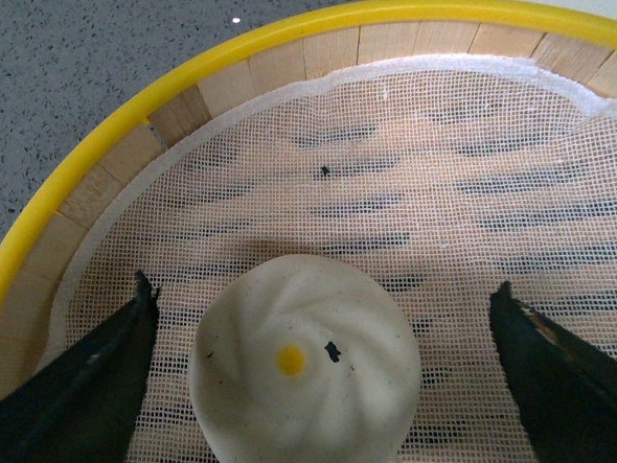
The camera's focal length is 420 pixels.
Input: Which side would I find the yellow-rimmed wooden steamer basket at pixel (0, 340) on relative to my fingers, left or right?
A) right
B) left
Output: B) left
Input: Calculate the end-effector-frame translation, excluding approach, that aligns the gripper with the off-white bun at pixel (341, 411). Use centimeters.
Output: 0.3 cm to the right, then 0.9 cm down
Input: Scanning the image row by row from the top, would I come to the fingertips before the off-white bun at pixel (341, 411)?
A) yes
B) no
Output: A) yes
